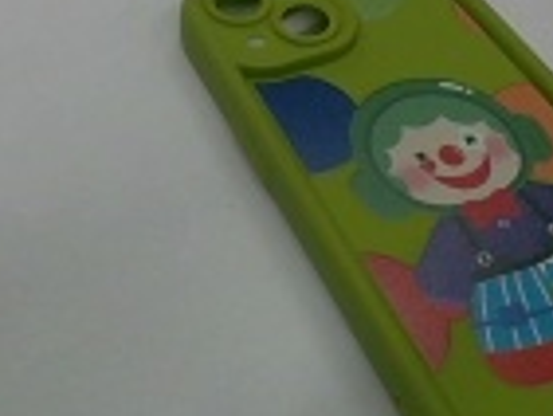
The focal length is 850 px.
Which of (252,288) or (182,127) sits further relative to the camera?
(182,127)

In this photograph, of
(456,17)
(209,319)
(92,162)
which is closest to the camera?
(209,319)

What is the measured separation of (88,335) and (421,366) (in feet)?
0.211

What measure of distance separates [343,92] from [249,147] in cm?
2.7

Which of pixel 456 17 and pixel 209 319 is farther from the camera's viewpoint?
pixel 456 17

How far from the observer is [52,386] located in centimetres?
16.3

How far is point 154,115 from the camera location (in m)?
0.206

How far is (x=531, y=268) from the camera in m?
0.176

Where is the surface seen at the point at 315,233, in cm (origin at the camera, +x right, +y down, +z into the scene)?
(0.8, 0.5, 17.9)

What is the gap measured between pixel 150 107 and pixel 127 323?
0.195ft

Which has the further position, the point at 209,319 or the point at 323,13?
the point at 323,13

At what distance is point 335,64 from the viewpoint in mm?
207

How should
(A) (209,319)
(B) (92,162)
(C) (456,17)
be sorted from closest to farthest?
(A) (209,319)
(B) (92,162)
(C) (456,17)

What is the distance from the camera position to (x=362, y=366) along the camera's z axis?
0.171 metres

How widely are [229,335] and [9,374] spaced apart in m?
0.042

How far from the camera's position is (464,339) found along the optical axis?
166 mm

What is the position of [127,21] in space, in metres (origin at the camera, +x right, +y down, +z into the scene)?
(-0.040, -0.051, 0.226)

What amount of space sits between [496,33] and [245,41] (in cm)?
6.5

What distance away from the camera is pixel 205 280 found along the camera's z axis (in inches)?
7.08

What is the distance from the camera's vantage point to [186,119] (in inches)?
8.13

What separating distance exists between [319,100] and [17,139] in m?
0.071

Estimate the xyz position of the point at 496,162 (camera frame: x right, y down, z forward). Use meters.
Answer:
(0.049, -0.010, 0.192)

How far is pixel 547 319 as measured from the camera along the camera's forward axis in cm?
17.0
